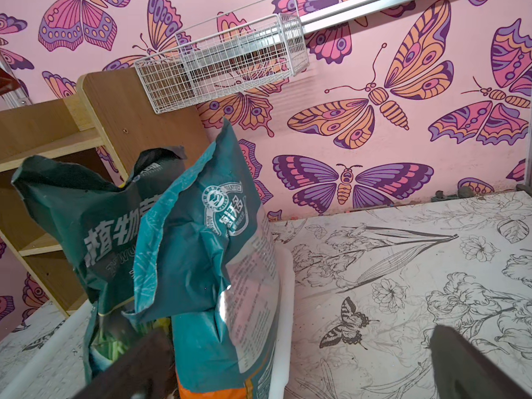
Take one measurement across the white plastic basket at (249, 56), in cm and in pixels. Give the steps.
Real span ≈ 30.7 cm
Edge pixels: (144, 89), (303, 38)
Apparent span = √((303 - 144)² + (89 - 38)²) = 167 px
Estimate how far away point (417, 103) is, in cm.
57.7
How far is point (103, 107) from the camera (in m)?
0.388
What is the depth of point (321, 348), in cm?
38.6
